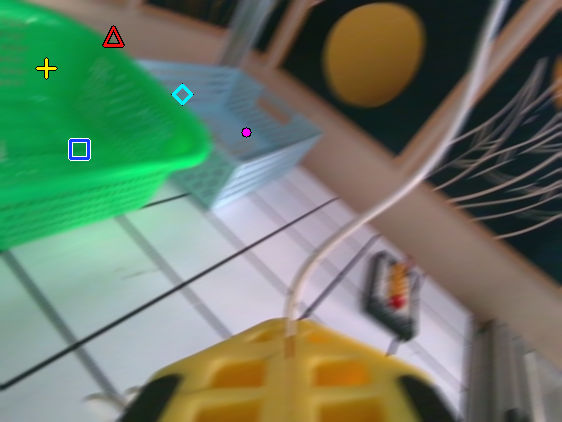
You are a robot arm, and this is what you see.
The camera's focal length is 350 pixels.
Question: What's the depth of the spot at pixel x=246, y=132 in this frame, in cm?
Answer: The distance from the camera to the spot at pixel x=246, y=132 is 64.5 centimetres.

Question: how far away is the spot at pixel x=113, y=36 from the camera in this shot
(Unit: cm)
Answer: The camera sees the spot at pixel x=113, y=36 at a depth of 53.4 centimetres.

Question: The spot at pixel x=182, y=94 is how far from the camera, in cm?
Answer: The depth of the spot at pixel x=182, y=94 is 54.7 centimetres.

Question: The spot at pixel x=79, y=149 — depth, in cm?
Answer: The range from the camera to the spot at pixel x=79, y=149 is 37.5 centimetres.

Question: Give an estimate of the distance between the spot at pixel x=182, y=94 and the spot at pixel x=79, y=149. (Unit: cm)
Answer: A string stretched from the spot at pixel x=182, y=94 to the spot at pixel x=79, y=149 would measure 21.8 centimetres.

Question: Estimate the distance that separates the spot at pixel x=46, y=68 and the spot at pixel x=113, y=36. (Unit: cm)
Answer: As the crow flies, the spot at pixel x=46, y=68 to the spot at pixel x=113, y=36 is 18.3 centimetres.

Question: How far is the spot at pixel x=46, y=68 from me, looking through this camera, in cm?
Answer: The camera sees the spot at pixel x=46, y=68 at a depth of 38.8 centimetres.

